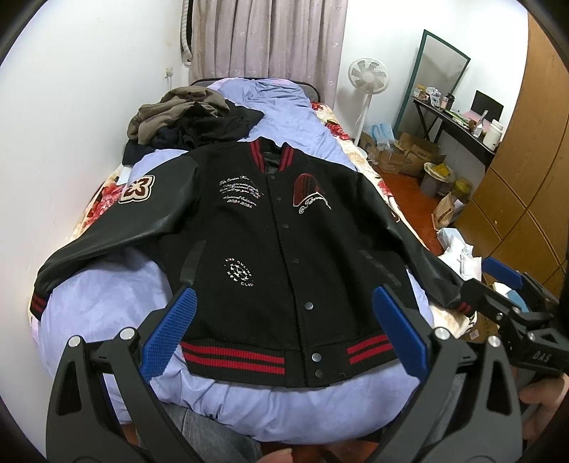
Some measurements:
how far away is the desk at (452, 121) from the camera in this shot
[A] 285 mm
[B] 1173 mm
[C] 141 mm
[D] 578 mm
B
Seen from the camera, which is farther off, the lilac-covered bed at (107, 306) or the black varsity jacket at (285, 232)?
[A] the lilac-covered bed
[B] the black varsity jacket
B
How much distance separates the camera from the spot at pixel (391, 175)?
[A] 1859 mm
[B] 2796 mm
A
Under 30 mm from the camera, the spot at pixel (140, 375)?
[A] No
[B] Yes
A
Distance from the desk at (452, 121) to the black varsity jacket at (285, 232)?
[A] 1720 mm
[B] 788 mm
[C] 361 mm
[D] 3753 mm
A
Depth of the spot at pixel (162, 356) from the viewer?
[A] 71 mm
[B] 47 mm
A
